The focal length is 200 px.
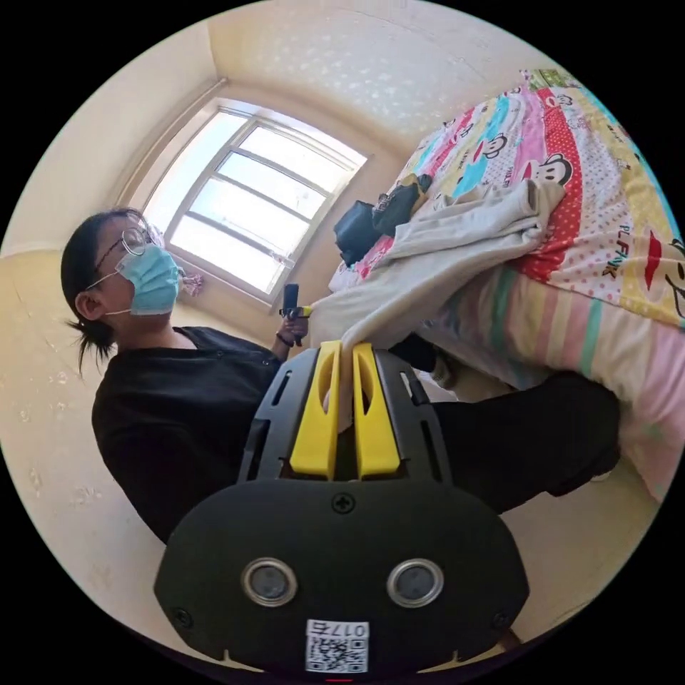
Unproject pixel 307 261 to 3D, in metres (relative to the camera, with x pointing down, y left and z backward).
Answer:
(-0.810, 0.327, -1.700)

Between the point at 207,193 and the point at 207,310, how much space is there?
1207mm

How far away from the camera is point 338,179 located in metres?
1.619

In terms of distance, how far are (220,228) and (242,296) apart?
730 mm

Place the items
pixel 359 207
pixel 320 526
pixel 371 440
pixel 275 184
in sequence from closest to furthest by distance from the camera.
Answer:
pixel 320 526, pixel 371 440, pixel 359 207, pixel 275 184

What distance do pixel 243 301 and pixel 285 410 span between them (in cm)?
190.1

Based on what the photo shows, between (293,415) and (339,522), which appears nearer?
(339,522)

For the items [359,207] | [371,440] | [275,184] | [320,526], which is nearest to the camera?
[320,526]

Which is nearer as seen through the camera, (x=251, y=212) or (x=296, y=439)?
(x=296, y=439)

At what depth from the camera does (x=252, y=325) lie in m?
1.774

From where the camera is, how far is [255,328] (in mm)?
1794

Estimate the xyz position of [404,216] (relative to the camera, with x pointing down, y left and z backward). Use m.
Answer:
(-0.544, -0.248, -0.687)

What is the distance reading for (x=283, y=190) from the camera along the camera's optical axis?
1.537 metres

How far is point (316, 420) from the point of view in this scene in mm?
73

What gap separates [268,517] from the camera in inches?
1.57

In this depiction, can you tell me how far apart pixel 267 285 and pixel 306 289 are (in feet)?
1.315

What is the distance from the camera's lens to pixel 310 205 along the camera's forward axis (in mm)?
1655

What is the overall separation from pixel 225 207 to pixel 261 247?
1.932 ft

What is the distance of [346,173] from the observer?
158.8 centimetres

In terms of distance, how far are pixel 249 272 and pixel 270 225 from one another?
49.9 cm

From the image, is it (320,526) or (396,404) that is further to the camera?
(396,404)

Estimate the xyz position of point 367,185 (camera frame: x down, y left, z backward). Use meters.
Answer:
(-1.539, -0.224, -1.495)

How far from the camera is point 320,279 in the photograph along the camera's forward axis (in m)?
1.761
